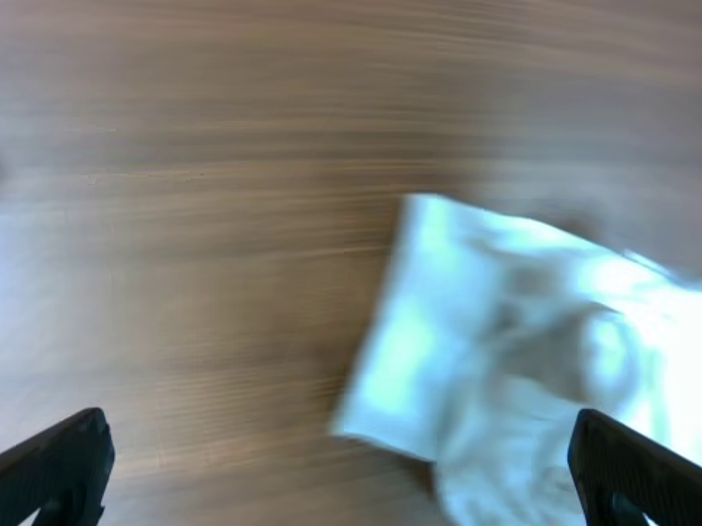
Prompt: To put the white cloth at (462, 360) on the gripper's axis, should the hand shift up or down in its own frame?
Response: Down.

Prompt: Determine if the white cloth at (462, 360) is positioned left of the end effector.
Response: No.

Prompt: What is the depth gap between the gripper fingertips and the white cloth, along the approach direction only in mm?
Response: 132 millimetres.

